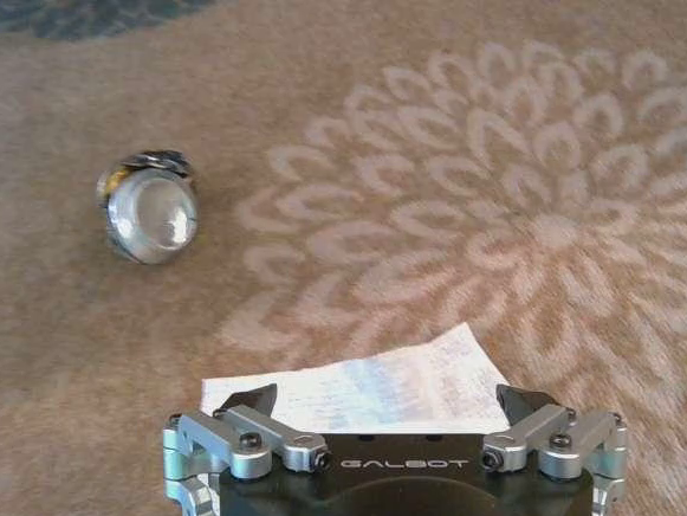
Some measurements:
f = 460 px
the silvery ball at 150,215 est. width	5.9 centimetres
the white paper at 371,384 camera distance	27.3 centimetres
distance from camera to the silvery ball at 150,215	30.4 centimetres
